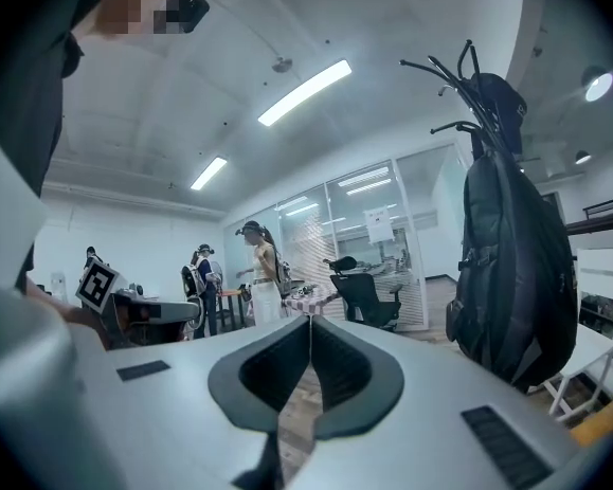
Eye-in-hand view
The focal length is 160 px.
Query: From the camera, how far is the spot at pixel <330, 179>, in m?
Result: 2.37
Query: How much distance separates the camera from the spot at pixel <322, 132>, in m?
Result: 2.39
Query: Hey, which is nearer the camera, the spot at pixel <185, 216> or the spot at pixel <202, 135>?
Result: spot at pixel <202, 135>
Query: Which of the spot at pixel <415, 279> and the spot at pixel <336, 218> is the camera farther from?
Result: spot at pixel <336, 218>
